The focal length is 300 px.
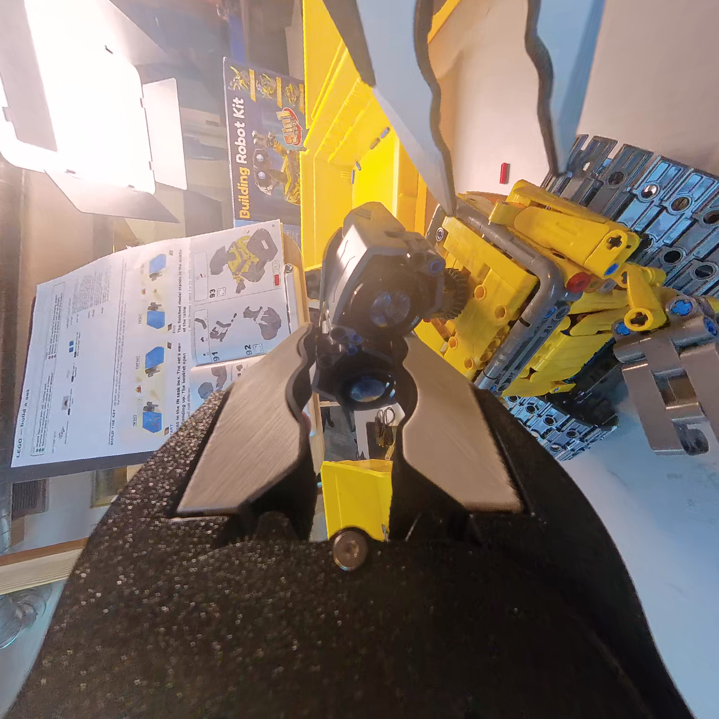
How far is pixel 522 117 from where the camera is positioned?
0.808 feet

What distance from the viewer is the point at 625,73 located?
18.2cm

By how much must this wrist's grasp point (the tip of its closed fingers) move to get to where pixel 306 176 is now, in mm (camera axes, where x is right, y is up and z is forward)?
(-98, 326, 409)

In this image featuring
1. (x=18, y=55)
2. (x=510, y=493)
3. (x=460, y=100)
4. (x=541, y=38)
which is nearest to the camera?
(x=510, y=493)

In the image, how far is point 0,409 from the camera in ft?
7.51

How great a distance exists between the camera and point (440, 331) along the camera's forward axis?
173mm

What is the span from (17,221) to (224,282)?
3.75 metres

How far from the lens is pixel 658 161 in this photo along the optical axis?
0.383ft

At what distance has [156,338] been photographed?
1.282 feet

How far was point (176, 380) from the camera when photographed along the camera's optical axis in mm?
376

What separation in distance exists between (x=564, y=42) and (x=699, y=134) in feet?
0.37

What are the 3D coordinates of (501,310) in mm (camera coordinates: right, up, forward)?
(64, 22, 137)

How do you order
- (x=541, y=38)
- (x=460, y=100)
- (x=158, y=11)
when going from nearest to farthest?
(x=541, y=38), (x=460, y=100), (x=158, y=11)

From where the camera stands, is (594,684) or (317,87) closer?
(594,684)

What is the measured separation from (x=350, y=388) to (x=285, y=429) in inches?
2.03

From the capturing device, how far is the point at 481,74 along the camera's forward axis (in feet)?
0.93

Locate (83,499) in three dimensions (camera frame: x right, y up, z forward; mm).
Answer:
(-2788, -1414, 3050)

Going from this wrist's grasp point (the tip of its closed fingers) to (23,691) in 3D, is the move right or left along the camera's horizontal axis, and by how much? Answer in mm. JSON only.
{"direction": "left", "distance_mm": 47}

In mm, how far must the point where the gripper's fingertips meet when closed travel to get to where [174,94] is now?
703

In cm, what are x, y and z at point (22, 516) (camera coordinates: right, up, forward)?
(-288.0, -134.7, 257.9)

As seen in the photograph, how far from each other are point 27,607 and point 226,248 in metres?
3.76

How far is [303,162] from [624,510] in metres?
0.64

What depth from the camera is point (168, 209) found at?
2.029 ft

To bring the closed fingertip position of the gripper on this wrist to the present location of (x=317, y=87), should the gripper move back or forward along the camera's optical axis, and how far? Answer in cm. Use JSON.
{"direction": "forward", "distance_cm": 33.6}

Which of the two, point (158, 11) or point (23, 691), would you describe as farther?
point (158, 11)

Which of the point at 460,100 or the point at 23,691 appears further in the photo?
the point at 460,100
